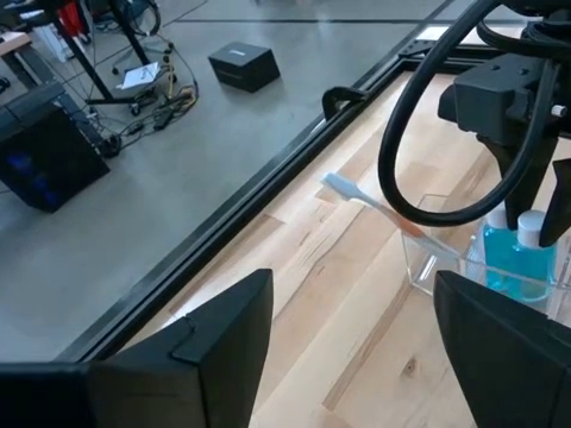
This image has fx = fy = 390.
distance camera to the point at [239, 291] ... 0.09 m
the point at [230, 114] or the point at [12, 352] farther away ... The point at [230, 114]
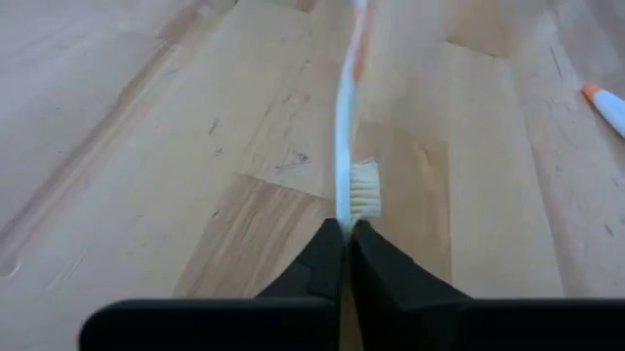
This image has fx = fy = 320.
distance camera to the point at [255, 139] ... 0.13 m
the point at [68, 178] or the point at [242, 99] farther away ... The point at [242, 99]
